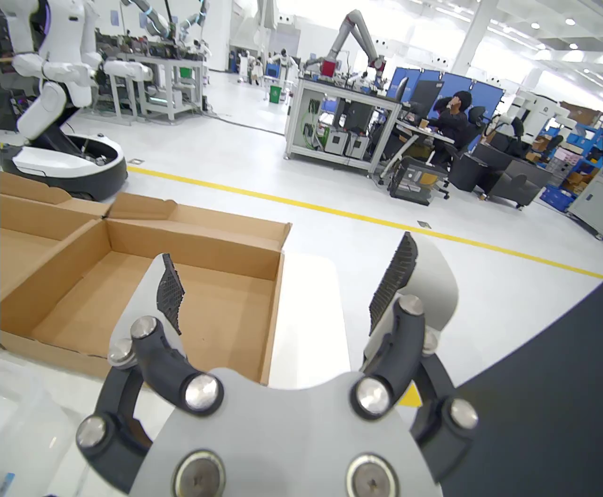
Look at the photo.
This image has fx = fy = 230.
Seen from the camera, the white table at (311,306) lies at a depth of 39.4 centimetres.
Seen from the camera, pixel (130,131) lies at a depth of 271.0 centimetres.
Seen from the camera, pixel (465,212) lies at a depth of 267.5 centimetres.
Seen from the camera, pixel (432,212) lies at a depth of 249.8 centimetres.
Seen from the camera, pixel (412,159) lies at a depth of 247.6 centimetres.
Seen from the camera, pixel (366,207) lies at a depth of 226.9 centimetres.
